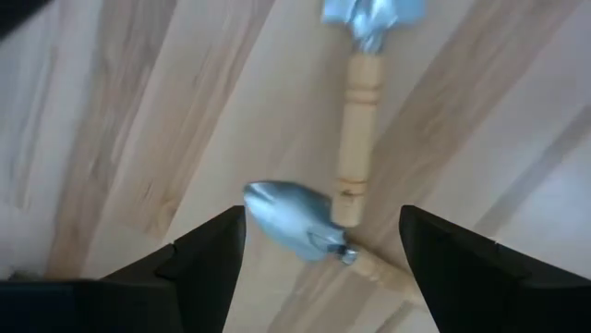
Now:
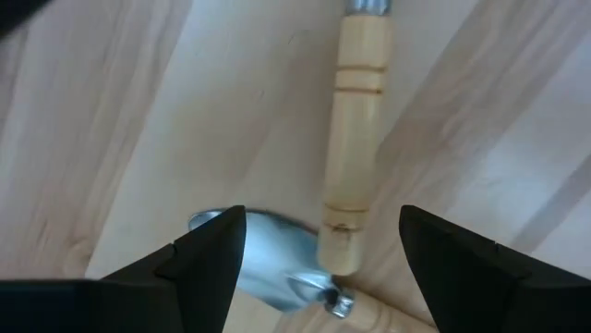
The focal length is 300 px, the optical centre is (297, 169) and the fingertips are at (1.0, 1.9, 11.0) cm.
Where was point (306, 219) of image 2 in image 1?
[324, 189]
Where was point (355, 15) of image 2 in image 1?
[358, 56]
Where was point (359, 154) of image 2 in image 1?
[361, 144]
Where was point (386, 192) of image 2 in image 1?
[386, 172]
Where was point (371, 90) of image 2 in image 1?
[369, 102]
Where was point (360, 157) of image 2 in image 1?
[362, 147]
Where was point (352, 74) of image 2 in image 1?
[355, 92]
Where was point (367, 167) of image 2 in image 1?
[366, 154]
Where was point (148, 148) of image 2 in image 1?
[219, 137]
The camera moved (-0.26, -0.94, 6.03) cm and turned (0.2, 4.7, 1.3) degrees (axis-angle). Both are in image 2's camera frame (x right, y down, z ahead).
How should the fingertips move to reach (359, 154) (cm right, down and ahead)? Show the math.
Same point in image 1: (361, 144)
Lens distortion: small
Corrected for the turn = (361, 144) rotated by (-0.2, -4.7, -1.3) degrees = (335, 144)
Parallax in x = 335 - 359 = -24 px
Pixels from centre = 335 - 297 = 38 px
Depth = (focal length * move right - pixels from centre * move ahead) / parallax = (300 * (-0.26) - 38 * 6.03) / (-24) = (-78 - 229.14) / (-24) = -307.14 / (-24) = 12.8 cm
Right of the camera = (x - centre x) * depth / focal length = (359 - 297) * 12.8 / 300 = 2.6 cm
Down from the camera = (y - centre y) * depth / focal length = (154 - 169) * 12.8 / 300 = -0.6 cm
From the fingertips = (right, down, depth) - fingertips = (2.6, -0.6, 12.8) - (1.0, 1.9, 11.0) = (1.6, -2.5, 1.8) cm
Would the fingertips close on that exact spot? no
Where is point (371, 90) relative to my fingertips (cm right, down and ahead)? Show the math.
Same point in image 1: (369, 102)
Lens distortion: small
Corrected for the turn = (369, 102) rotated by (-0.2, -4.7, -1.3) degrees = (342, 103)
Parallax in x = 342 - 371 = -29 px
Pixels from centre = 342 - 297 = 45 px
Depth = (focal length * move right - pixels from centre * move ahead) / parallax = (300 * (-0.26) - 45 * 6.03) / (-29) = (-78 - 271.35) / (-29) = -349.35 / (-29) = 12.0 cm
Right of the camera = (x - centre x) * depth / focal length = (371 - 297) * 12.0 / 300 = 3.0 cm
Down from the camera = (y - centre y) * depth / focal length = (90 - 169) * 12.0 / 300 = -3.2 cm
From the fingertips = (right, down, depth) - fingertips = (3.0, -3.2, 12.0) - (1.0, 1.9, 11.0) = (2.0, -5.1, 1.0) cm
Would the fingertips close on that exact spot? no
